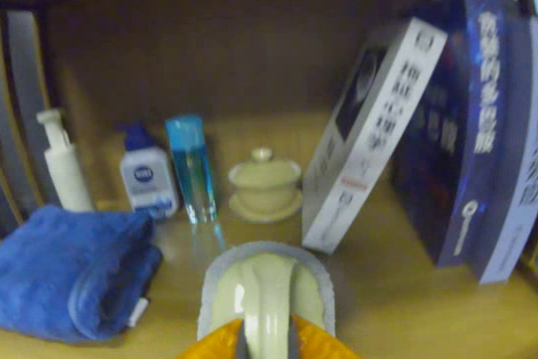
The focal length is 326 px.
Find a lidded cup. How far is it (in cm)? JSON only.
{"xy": [265, 186], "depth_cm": 34.1}
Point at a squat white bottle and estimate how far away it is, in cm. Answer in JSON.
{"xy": [149, 173], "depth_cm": 37.4}
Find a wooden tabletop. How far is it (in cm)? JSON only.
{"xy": [418, 312], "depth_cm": 22.7}
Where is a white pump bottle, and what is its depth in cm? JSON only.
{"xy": [63, 163], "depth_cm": 33.7}
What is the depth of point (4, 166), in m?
0.28
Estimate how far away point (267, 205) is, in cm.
35.6
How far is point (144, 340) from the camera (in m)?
0.22
